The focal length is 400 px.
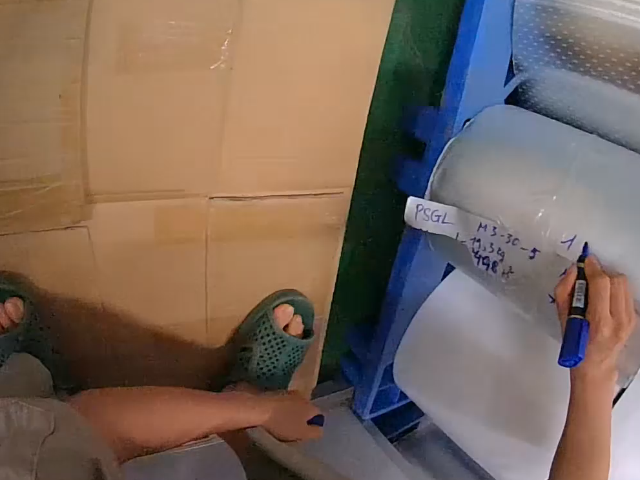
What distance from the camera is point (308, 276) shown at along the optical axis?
49.8 cm

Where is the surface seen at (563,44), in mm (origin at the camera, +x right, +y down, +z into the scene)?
(310, -254, 402)

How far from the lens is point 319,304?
53.7 centimetres

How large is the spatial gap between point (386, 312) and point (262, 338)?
260 mm

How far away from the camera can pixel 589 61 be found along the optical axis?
1.236ft

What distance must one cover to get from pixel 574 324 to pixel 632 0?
1.234 feet

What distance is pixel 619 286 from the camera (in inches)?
10.86

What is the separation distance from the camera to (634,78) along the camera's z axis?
0.329 metres

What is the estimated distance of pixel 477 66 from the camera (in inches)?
18.57

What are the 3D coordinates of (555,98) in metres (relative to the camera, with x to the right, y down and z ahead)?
(0.325, -0.196, 0.461)

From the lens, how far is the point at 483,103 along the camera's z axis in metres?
0.505

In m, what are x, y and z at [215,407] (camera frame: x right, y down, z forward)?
(-0.102, 0.158, 0.345)

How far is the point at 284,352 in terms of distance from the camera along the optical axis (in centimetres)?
48.7

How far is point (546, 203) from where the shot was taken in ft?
1.257
